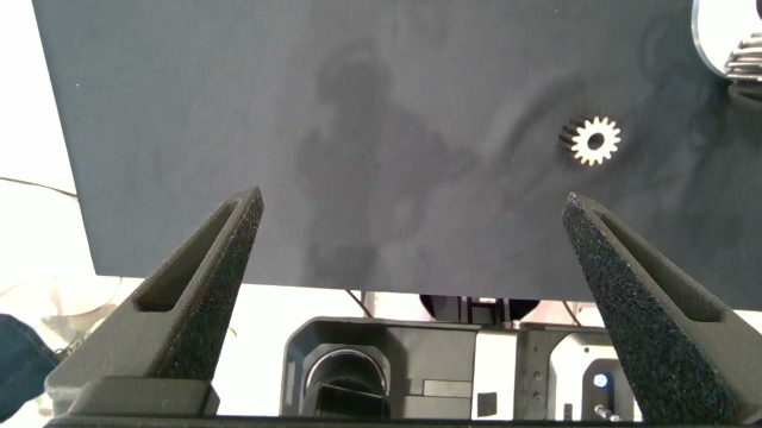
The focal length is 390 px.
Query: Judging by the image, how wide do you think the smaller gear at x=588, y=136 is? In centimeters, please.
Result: 4.5 centimeters
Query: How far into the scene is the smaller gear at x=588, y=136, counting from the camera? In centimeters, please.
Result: 33.2 centimeters
